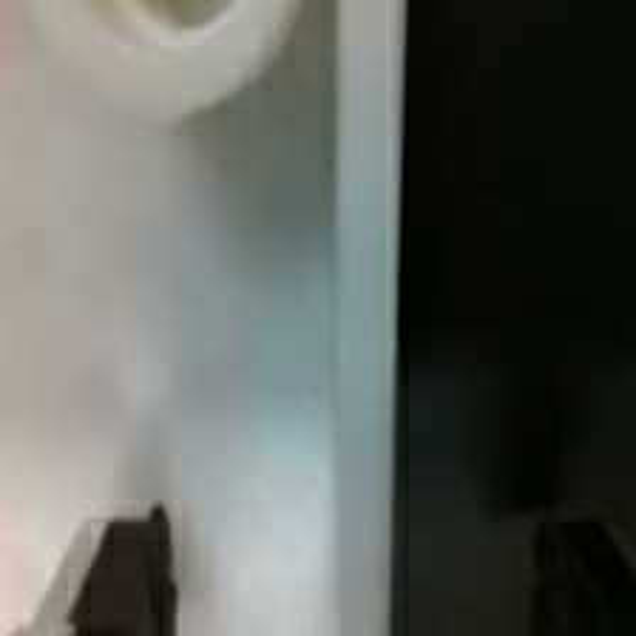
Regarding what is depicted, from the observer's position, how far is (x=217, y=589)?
9.7 centimetres

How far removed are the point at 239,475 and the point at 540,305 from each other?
6.3cm

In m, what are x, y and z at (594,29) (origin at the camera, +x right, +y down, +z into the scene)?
(0.049, -0.028, 0.080)

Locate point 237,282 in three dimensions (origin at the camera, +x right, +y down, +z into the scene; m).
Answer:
(-0.016, -0.003, 0.086)

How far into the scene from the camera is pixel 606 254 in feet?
0.28

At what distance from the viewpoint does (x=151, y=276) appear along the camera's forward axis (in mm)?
86

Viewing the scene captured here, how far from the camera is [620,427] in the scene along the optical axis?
9.3cm

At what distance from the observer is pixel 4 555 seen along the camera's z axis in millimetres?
94

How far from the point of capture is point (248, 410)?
0.297 feet

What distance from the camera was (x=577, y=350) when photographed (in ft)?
0.30

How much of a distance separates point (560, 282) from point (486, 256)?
0.049 ft

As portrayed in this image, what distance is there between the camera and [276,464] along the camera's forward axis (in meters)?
0.09

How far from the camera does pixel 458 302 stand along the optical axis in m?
0.09

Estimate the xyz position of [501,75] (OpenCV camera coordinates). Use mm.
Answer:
(32, -24, 81)

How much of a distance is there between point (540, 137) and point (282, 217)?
0.159ft

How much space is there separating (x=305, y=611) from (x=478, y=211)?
2.34 inches
